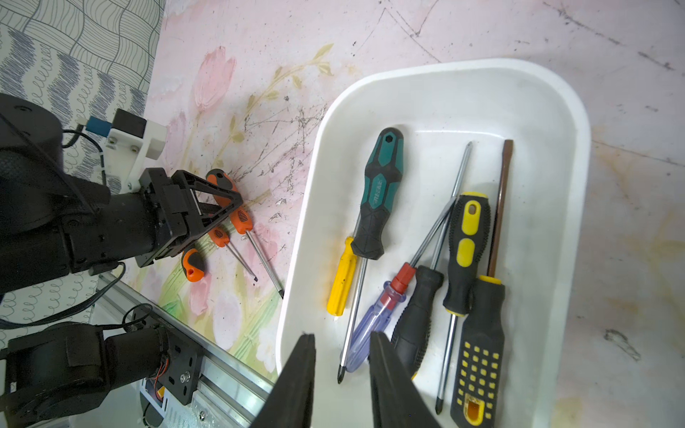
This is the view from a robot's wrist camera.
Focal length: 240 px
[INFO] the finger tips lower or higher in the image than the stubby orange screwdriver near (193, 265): lower
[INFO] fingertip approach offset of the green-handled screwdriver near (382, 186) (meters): 0.126
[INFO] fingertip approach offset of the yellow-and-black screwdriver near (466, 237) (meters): 0.082
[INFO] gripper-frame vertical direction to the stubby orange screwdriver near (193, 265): down
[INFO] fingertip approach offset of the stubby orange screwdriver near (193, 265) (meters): 0.207
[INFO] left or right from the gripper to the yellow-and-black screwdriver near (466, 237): right
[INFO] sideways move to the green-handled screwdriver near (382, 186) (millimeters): 34 right
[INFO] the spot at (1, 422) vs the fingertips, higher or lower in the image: lower
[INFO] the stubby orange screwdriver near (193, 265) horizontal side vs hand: left
